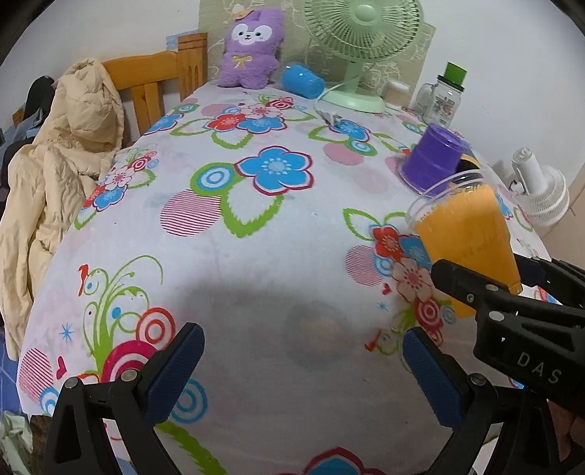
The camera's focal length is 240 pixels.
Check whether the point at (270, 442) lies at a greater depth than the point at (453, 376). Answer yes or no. Yes
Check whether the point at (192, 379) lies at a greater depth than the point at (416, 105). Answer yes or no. No
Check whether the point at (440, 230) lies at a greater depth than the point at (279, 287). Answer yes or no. No
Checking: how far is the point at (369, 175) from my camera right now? 26.9 centimetres
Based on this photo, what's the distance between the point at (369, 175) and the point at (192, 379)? 26.7 centimetres
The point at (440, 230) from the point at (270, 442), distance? 16.0 centimetres
